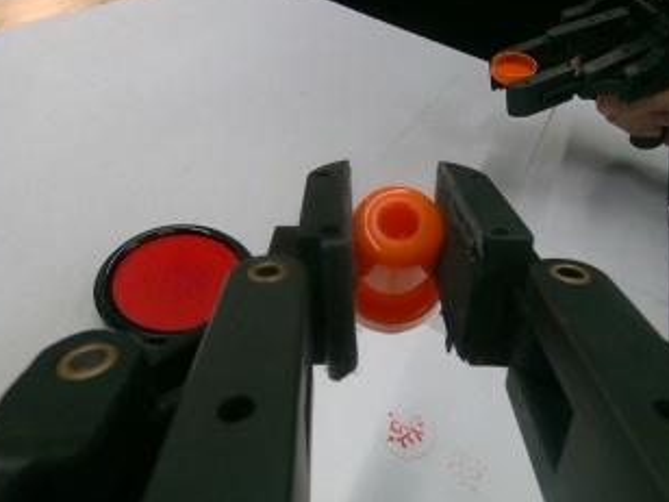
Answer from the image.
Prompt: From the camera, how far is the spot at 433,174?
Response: The depth is 32.0 cm.

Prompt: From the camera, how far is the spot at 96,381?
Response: The depth is 5.7 cm.

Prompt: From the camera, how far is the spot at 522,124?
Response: The depth is 39.3 cm.

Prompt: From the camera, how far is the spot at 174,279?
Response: The depth is 21.2 cm.

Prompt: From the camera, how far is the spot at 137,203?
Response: The depth is 25.7 cm.

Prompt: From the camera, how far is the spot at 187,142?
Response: The depth is 30.2 cm.

